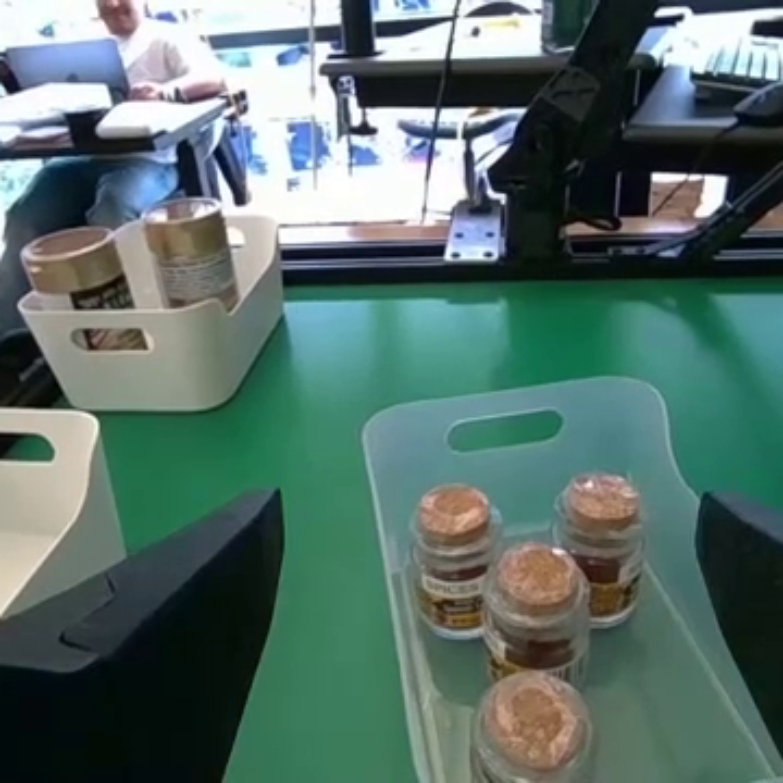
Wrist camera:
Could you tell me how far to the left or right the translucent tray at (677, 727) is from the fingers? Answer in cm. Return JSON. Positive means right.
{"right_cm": 9.6}
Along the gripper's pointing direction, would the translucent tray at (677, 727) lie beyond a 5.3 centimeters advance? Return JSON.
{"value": true}
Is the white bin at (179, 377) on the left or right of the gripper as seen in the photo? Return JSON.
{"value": "left"}
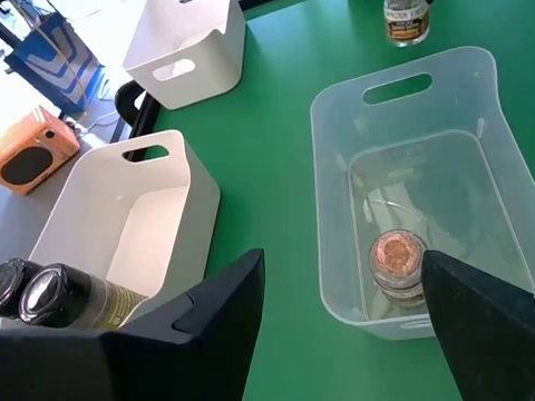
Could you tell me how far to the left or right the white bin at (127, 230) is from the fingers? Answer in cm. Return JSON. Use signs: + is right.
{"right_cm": -21.2}
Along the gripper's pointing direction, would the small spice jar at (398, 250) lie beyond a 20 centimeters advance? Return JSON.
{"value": false}
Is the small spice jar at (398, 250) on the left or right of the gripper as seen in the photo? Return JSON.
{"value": "right"}
